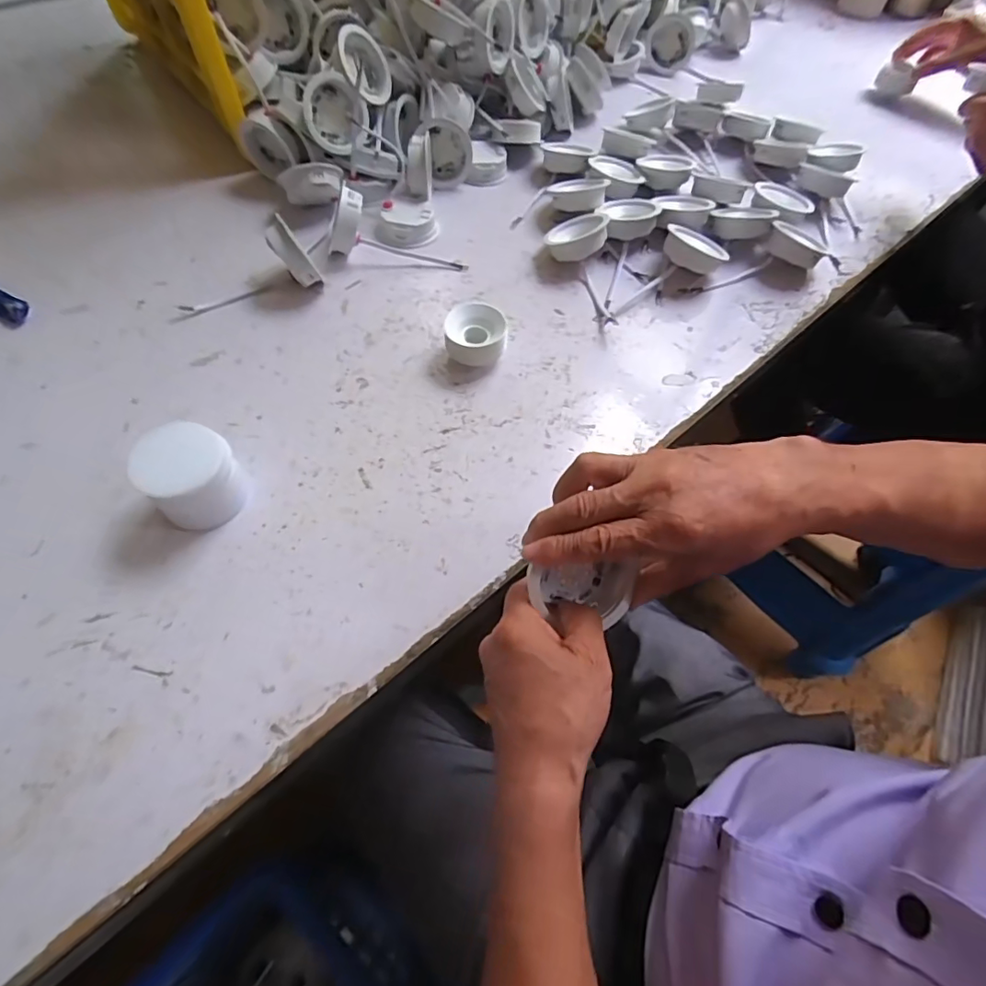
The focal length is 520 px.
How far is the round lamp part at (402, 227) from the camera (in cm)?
58.6
